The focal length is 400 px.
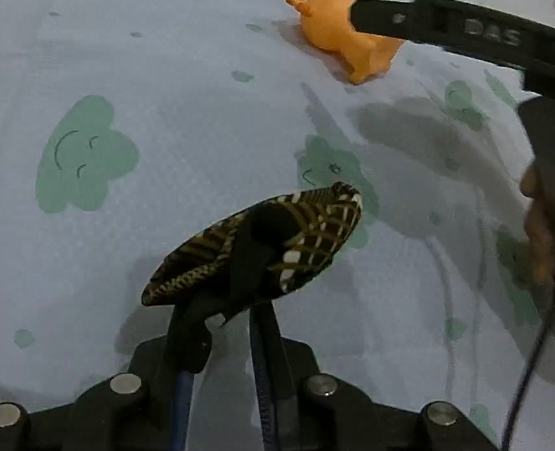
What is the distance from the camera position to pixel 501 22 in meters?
0.12

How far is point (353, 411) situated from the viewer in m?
0.07

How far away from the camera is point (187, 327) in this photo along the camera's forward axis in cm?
9.5

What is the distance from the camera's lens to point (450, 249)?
0.664ft

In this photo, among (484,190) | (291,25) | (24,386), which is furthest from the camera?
(291,25)

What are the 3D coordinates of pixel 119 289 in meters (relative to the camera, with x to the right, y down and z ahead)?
(-0.058, 0.024, 0.138)

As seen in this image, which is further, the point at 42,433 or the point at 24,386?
the point at 24,386

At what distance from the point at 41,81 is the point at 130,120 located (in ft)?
0.20

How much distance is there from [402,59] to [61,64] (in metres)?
0.26

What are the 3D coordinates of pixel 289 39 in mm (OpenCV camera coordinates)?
(12, -130, 259)

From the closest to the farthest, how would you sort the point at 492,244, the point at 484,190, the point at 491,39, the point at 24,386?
the point at 24,386, the point at 491,39, the point at 492,244, the point at 484,190

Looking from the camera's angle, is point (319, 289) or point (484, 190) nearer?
point (319, 289)

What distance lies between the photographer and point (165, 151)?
0.18 m

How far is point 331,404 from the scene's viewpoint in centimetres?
7.6

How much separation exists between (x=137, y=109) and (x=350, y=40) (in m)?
0.14

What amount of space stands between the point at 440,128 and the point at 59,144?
0.788 ft

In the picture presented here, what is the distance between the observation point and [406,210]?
0.20 m

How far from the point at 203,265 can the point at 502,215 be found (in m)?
0.22

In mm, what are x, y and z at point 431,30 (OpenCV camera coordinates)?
(66, -78, 141)

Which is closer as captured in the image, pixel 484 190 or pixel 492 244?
pixel 492 244

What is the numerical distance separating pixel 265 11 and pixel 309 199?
9.16 inches

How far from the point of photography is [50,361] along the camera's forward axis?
115 millimetres

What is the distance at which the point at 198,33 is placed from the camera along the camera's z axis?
0.764 ft
